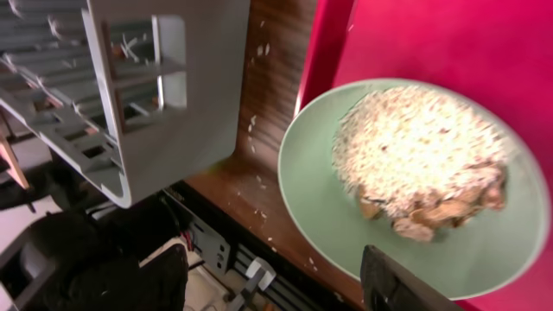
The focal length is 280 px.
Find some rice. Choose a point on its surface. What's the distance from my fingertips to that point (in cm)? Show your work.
Where the fingertips would meet: pixel (273, 257), depth ≈ 9.5 cm
Rice: pixel (413, 137), depth ≈ 15.5 cm
Forward = object depth − fingertip depth = 15.5 − 9.5 = 6.0 cm
Right of the fingertips ≈ 7.8 cm
Down from the fingertips ≈ -4.4 cm
Total distance = √(forward² + right² + down²) = √(6.0² + 7.8² + (-4.4)²) = 10.8 cm
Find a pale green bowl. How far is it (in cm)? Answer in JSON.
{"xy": [475, 260], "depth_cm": 15.6}
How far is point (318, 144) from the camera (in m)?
0.181
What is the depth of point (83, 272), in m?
0.223
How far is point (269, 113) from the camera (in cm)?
22.3
